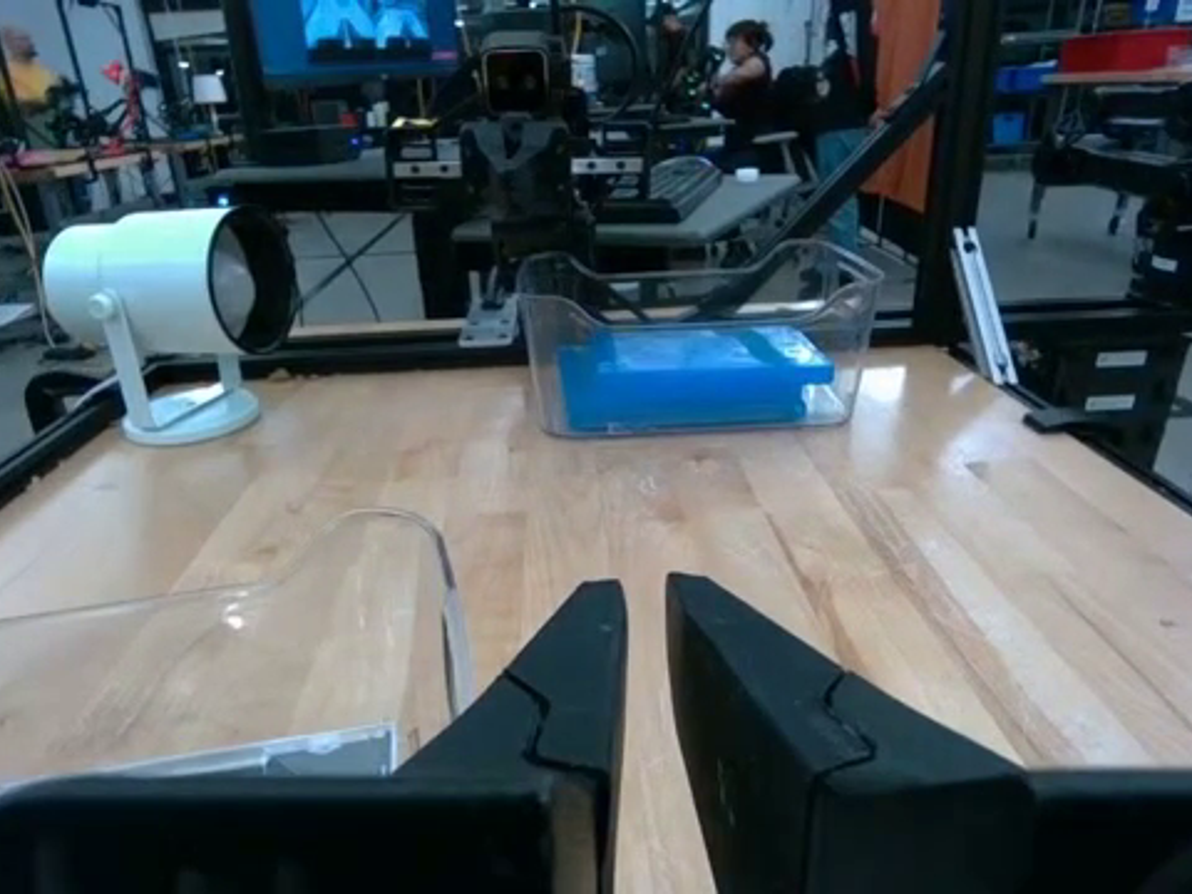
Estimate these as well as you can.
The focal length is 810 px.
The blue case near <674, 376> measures 7.2 centimetres across.
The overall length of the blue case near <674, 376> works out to 20.1 centimetres.
